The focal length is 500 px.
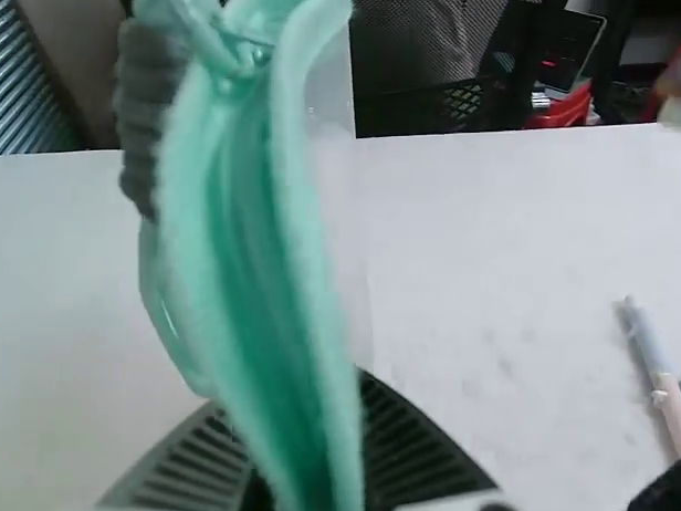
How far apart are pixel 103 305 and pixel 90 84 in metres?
0.841

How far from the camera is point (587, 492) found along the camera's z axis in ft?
0.790

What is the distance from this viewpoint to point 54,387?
11.21 inches

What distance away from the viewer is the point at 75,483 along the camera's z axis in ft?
0.804

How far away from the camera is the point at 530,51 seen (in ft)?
2.378

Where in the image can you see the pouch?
(250, 269)

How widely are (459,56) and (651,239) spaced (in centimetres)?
51.2

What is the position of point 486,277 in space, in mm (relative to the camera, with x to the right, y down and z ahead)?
(102, 15, 346)

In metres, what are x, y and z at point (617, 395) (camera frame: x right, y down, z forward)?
(0.155, 0.078, 0.280)

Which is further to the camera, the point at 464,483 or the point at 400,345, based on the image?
the point at 400,345

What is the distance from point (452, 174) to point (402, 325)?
17.4 cm

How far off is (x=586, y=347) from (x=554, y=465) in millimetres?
84

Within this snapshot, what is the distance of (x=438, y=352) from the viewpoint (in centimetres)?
30.1

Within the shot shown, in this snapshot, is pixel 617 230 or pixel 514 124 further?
pixel 514 124

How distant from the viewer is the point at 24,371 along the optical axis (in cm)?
29.3

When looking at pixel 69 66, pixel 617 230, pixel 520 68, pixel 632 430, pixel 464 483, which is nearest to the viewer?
pixel 464 483

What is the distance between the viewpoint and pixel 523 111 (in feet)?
2.603

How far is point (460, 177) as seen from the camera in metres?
0.431
